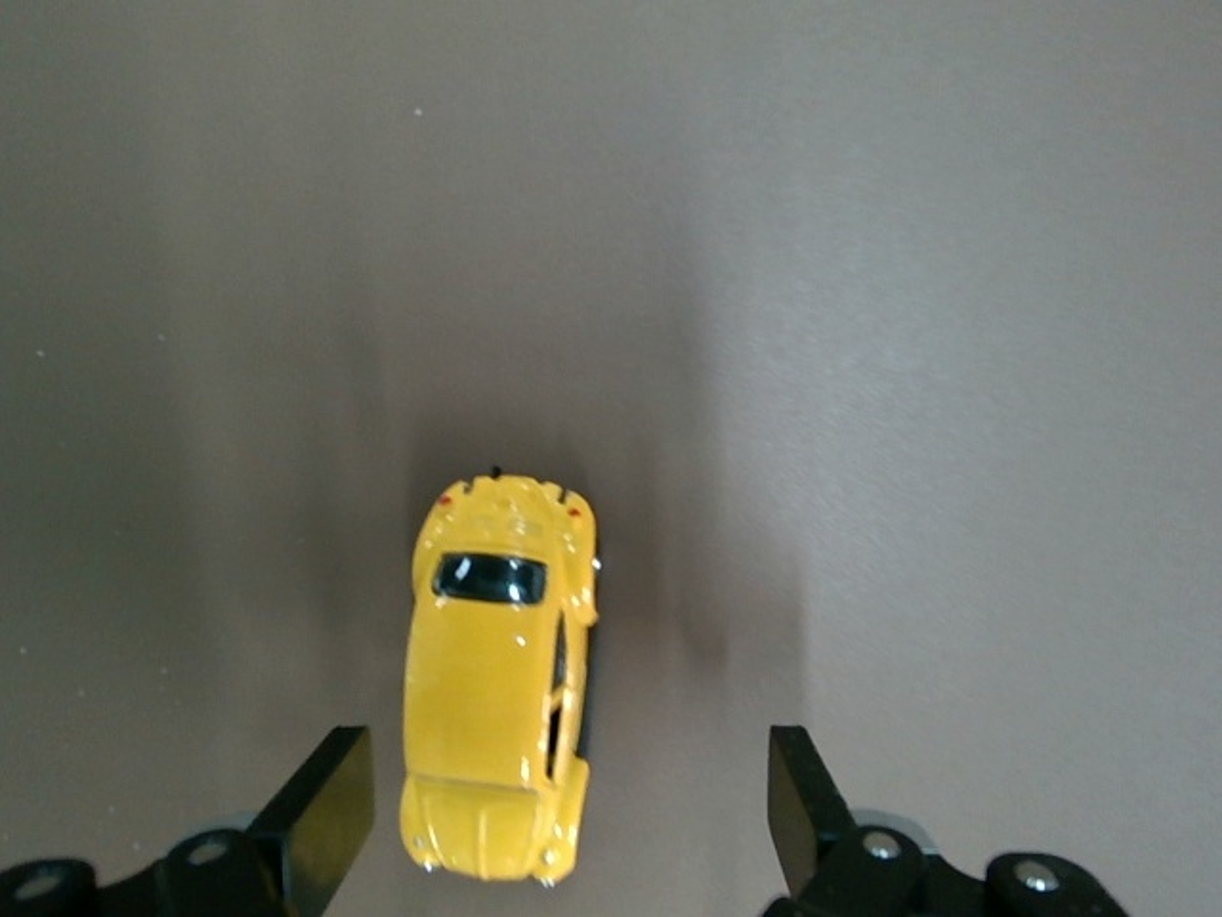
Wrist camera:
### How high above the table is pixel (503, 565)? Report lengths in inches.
1.1 inches.

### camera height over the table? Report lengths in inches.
7.6 inches.

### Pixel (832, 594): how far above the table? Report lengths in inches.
0.0 inches.

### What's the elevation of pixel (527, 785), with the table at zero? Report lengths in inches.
1.3 inches.

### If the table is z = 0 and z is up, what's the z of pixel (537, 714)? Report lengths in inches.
1.4 inches.

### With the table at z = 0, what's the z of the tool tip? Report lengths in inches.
1.5 inches.

